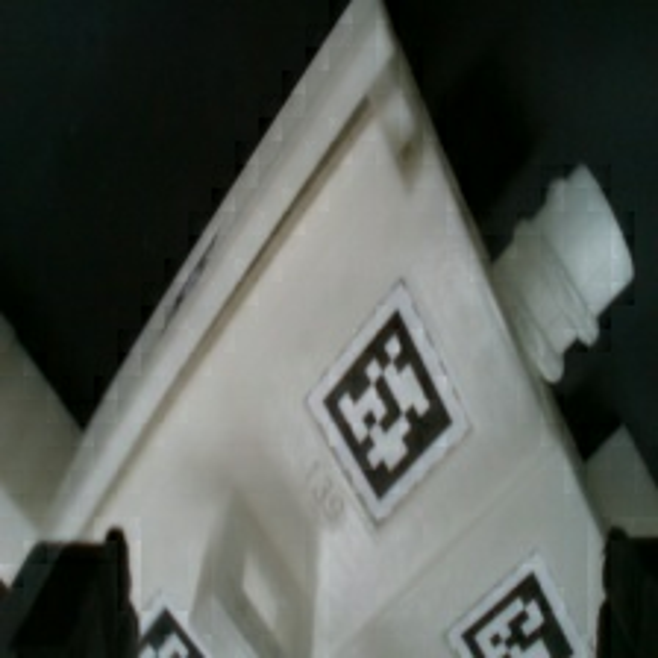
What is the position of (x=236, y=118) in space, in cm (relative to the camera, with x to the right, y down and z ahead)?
(-2.9, -3.5, 14.1)

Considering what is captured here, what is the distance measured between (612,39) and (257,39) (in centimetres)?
10.2

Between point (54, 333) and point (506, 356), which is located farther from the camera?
point (54, 333)

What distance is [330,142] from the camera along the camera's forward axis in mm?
89

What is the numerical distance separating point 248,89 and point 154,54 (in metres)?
0.028

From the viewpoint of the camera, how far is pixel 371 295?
95mm

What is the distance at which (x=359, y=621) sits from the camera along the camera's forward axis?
11.8cm

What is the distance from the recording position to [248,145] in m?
0.142

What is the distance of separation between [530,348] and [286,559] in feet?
0.217

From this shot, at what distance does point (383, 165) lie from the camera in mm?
89

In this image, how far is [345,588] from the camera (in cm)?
11.6

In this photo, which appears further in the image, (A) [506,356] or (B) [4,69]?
(B) [4,69]

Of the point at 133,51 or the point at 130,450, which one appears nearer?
the point at 130,450

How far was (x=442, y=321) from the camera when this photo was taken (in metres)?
0.096

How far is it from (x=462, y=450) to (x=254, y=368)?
48 mm

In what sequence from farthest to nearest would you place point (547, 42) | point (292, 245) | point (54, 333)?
point (54, 333) → point (547, 42) → point (292, 245)

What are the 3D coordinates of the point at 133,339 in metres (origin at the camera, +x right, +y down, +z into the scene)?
(-0.068, 0.003, 0.159)

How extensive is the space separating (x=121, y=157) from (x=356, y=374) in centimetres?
9.0

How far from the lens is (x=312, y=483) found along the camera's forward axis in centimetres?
10.8

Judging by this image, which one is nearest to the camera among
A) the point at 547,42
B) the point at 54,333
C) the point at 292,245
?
the point at 292,245

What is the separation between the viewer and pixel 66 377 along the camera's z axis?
0.163 metres

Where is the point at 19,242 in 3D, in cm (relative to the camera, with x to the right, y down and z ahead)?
(-10.3, -1.5, 15.2)

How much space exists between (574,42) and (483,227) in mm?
38
